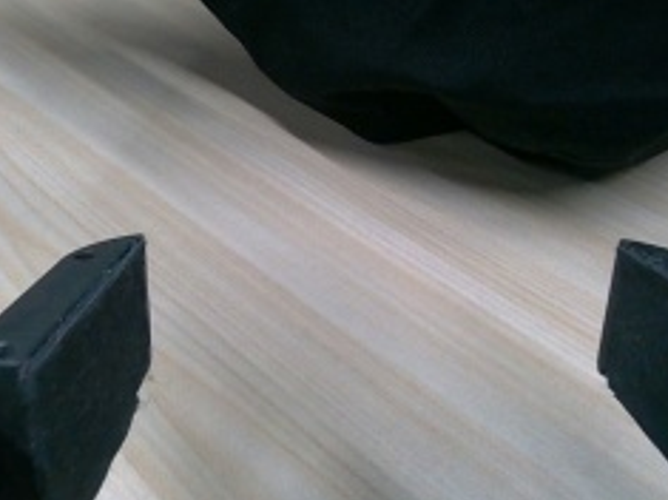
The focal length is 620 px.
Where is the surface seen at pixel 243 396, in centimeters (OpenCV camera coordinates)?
(-2.1, 3.4, 14.5)

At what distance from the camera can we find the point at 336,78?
0.604 ft

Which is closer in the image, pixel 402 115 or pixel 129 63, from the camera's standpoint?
pixel 402 115

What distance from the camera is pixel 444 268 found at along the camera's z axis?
17.5 centimetres

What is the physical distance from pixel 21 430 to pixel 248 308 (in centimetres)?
10.1

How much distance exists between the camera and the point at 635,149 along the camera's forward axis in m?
0.180

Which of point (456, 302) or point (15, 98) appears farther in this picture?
point (15, 98)

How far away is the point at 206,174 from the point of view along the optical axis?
0.195 meters

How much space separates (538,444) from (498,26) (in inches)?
4.22

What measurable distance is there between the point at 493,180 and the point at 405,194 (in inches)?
1.22

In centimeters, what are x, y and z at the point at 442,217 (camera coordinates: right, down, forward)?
(3.3, -1.0, 18.9)

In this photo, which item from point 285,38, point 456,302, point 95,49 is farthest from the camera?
point 95,49

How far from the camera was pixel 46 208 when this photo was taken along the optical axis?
0.181 metres

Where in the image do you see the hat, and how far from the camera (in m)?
(541, 1), 0.163 m

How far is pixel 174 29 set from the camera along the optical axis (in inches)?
10.01

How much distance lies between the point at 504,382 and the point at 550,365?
0.53 inches

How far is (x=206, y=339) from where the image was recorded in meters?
0.154

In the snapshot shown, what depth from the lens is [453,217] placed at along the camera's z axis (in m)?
0.190
